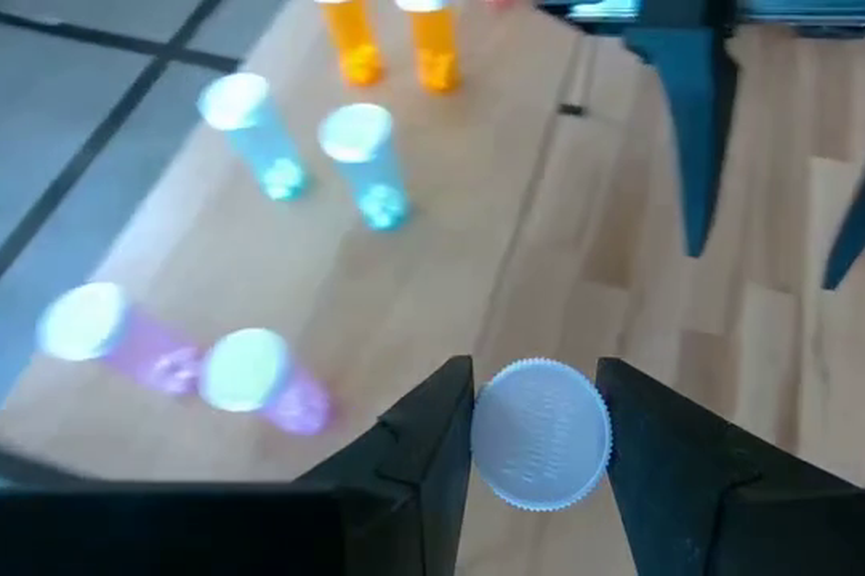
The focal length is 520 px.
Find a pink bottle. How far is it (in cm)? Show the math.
Position in the image: (257, 381)
Edges: (258, 411), (282, 340)
Apparent size = √((282 − 258)² + (411 − 340)²) = 75 px
True size ≈ 2.4 cm
Depth = focal length × true size / apparent size = 520 × 2.4 / 75 = 16.6 cm
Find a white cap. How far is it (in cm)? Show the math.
Position in the image: (542, 423)
Edges: (541, 359), (541, 509)
Apparent size = 509 − 359 = 150 px
True size ≈ 2.6 cm
Depth = focal length × true size / apparent size = 520 × 2.6 / 150 = 9.0 cm
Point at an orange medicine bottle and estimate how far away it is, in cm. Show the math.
Position in the image: (367, 53)
Edges: (335, 45), (372, 32)
Apparent size = √((372 − 335)² + (45 − 32)²) = 39 px
True size ≈ 2.2 cm
Depth = focal length × true size / apparent size = 520 × 2.2 / 39 = 29.3 cm
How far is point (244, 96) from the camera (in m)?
0.22
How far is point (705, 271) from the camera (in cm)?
41.3
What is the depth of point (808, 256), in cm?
41.6
